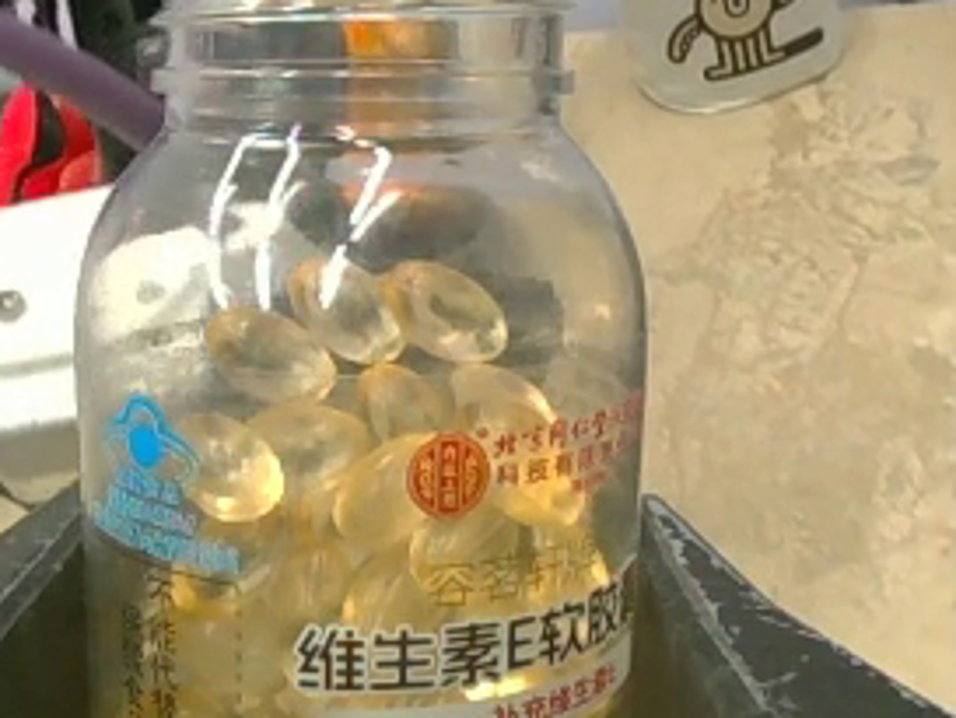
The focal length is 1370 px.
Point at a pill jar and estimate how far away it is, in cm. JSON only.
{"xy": [358, 327], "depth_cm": 10.1}
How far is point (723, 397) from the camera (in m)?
0.492
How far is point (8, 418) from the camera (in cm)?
20.8
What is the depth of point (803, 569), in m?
0.422
